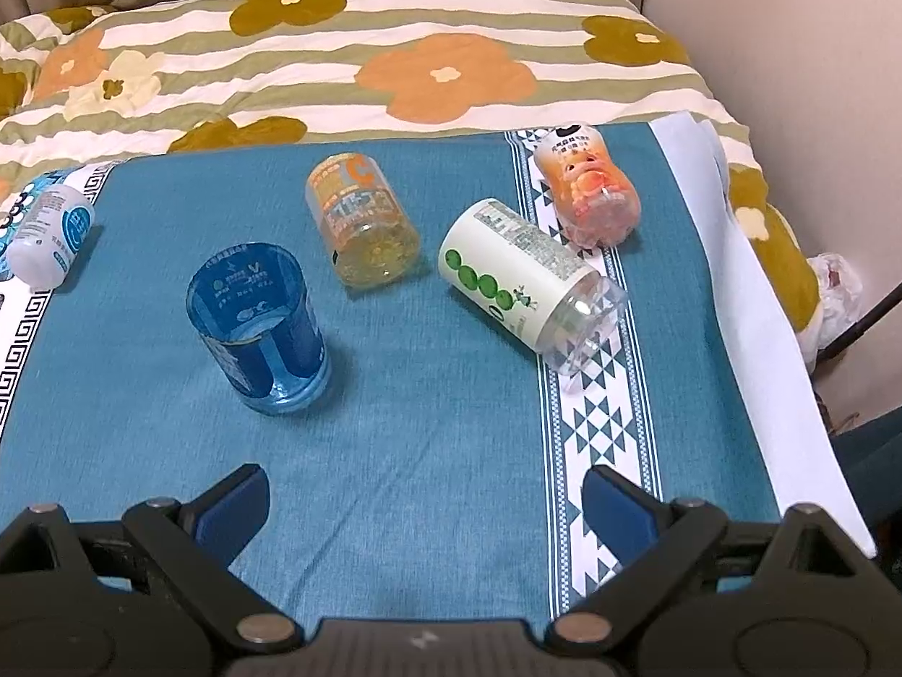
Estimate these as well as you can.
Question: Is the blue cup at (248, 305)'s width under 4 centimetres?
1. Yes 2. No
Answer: 2. No

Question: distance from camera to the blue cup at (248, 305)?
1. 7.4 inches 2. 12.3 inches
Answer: 2. 12.3 inches

